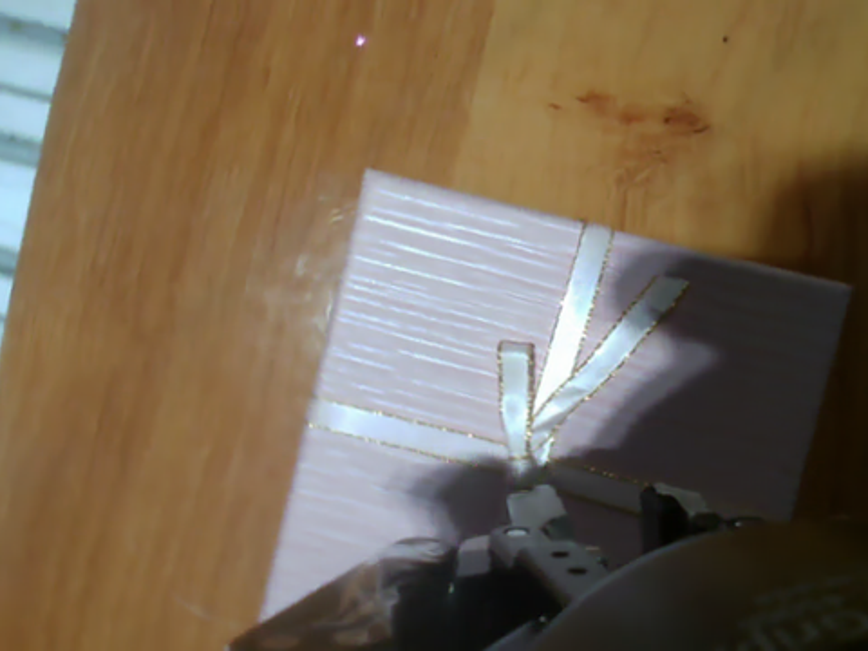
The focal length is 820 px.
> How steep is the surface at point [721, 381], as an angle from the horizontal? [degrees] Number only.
1
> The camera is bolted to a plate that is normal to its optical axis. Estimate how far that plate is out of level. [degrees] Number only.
5
